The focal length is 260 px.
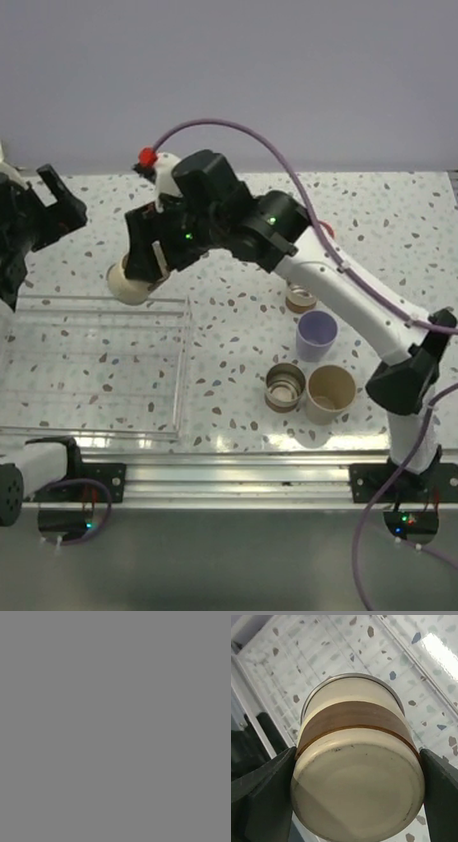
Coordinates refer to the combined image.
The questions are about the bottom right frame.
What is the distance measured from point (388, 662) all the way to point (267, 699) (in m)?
0.268

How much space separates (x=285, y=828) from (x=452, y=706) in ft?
1.175

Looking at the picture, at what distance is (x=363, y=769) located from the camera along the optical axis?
11.5 cm

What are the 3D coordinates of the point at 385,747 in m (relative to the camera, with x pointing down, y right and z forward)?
(0.008, 0.017, 0.112)

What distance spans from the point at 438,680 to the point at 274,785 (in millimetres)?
373

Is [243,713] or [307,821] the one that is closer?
[307,821]

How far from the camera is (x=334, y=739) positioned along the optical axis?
0.370 feet

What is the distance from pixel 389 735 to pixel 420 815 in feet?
1.162

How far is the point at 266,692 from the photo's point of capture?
1.860ft

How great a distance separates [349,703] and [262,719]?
1.439 ft

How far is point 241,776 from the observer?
41.5 cm

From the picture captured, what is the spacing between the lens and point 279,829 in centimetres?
10.9

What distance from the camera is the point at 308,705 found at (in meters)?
0.165

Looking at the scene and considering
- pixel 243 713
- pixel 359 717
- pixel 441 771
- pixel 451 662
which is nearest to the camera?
pixel 441 771

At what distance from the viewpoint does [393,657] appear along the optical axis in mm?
448

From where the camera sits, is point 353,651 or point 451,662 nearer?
point 451,662

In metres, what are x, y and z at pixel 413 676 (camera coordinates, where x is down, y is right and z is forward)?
(-0.087, 0.115, 0.433)

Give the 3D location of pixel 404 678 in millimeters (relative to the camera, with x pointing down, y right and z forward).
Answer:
(-85, 102, 439)

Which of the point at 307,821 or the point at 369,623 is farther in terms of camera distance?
the point at 369,623

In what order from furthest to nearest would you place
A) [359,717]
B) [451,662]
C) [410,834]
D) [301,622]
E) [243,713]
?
[243,713]
[301,622]
[410,834]
[451,662]
[359,717]

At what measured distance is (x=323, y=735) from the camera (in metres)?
0.119

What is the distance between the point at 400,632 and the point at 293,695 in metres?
0.241

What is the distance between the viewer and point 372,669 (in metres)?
0.464
